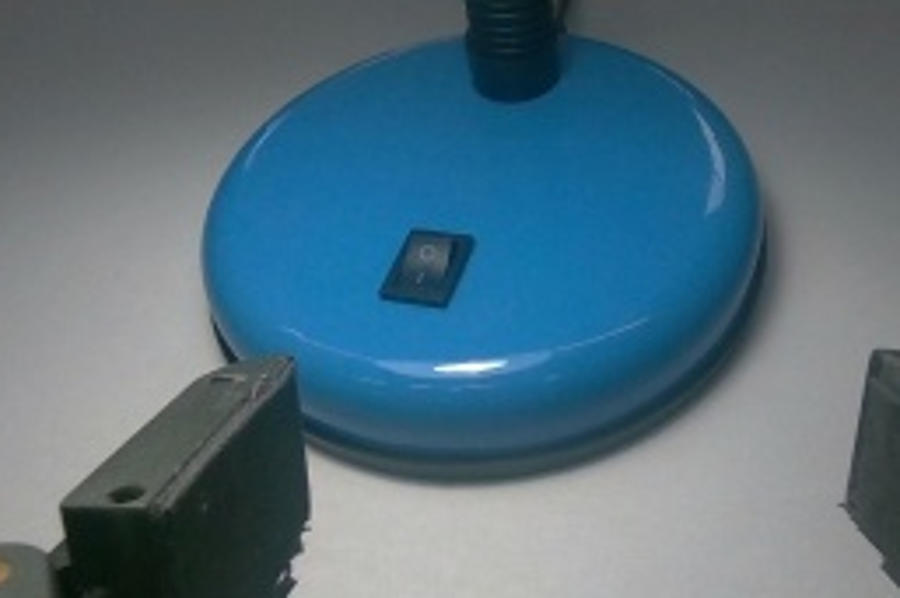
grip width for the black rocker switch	14 mm.
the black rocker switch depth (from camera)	166 mm.
